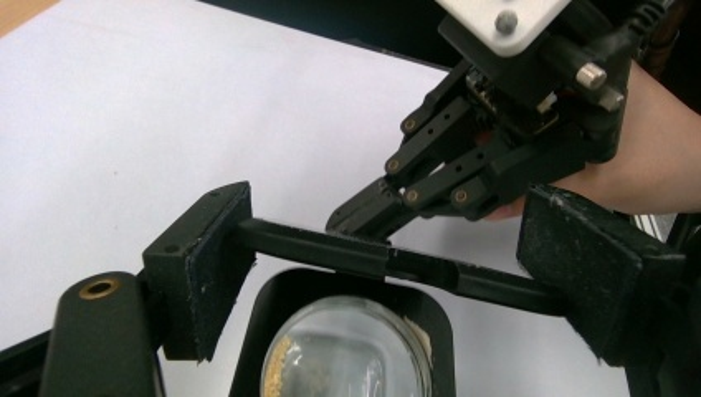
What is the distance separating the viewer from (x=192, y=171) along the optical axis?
252mm

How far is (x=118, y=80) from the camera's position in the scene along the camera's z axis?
0.287m

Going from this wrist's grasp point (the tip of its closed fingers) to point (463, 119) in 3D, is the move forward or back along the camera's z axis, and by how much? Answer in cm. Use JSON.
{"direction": "forward", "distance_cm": 5.6}

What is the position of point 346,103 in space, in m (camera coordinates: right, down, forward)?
(-0.004, -0.084, 0.315)

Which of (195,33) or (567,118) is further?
(195,33)

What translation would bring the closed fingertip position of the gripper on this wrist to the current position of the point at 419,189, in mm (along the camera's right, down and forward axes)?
(21, -6, 51)

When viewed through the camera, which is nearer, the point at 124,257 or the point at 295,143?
the point at 124,257

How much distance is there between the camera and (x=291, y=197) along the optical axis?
0.830 feet

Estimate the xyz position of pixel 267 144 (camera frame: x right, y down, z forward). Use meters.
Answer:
(-0.064, -0.041, 0.275)

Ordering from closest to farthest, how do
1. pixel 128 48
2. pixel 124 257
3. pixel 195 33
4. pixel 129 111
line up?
pixel 124 257 < pixel 129 111 < pixel 128 48 < pixel 195 33

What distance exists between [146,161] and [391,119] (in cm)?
19.4

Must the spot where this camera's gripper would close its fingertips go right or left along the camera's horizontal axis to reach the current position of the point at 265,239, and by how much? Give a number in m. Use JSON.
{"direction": "left", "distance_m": 0.029}

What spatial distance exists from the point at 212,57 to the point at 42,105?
132 mm

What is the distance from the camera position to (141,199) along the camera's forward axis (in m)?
0.233

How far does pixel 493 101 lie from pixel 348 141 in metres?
0.151

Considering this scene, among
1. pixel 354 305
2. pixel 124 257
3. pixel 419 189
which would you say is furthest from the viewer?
pixel 124 257

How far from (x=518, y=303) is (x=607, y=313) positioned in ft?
0.054

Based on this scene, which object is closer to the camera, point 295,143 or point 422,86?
point 295,143

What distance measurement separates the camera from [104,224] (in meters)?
0.220

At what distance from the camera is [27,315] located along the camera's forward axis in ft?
0.610

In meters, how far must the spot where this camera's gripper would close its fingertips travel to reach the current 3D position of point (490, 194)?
0.064

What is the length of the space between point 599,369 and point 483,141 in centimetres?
17.1

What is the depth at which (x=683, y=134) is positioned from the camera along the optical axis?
0.545 feet

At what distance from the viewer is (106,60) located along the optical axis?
297 mm

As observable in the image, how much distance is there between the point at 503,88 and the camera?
0.133 m

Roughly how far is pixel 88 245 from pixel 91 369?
203 millimetres

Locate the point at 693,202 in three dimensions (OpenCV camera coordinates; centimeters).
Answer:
(17.1, 0.2, 17.8)
